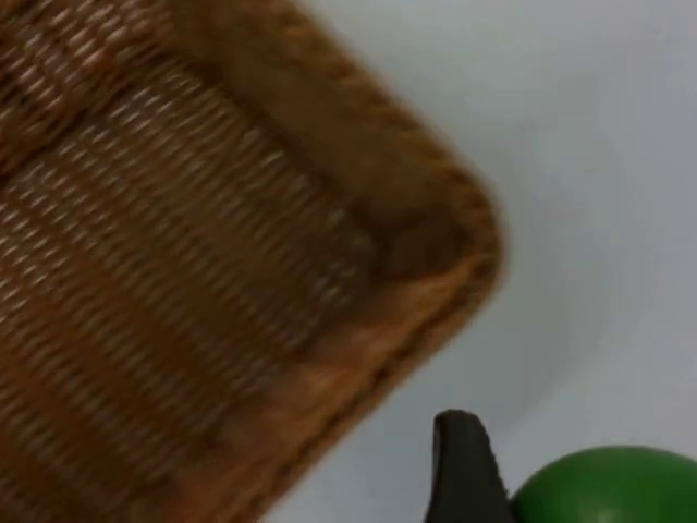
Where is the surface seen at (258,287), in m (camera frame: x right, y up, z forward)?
(-0.043, -0.003, 0.322)

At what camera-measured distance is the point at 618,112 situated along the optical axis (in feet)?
1.133

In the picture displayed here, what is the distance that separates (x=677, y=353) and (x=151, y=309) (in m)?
0.257

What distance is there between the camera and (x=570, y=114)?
1.128ft

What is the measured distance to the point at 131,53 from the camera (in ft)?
1.096

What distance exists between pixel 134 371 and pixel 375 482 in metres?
0.125

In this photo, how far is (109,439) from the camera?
31.2 centimetres

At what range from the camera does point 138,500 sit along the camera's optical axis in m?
0.309

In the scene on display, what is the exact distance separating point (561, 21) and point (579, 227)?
110mm

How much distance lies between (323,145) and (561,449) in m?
0.184

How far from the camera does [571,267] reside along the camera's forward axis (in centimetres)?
33.3

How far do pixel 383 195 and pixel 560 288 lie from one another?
10.2cm

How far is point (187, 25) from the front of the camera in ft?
1.051

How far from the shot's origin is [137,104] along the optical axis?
33.2 centimetres

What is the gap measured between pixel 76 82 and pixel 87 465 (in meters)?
0.186

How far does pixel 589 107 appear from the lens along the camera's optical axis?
34.5 centimetres

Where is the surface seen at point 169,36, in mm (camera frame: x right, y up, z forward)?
(-88, 122, 333)

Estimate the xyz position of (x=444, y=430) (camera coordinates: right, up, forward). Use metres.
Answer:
(0.016, -0.025, 0.108)
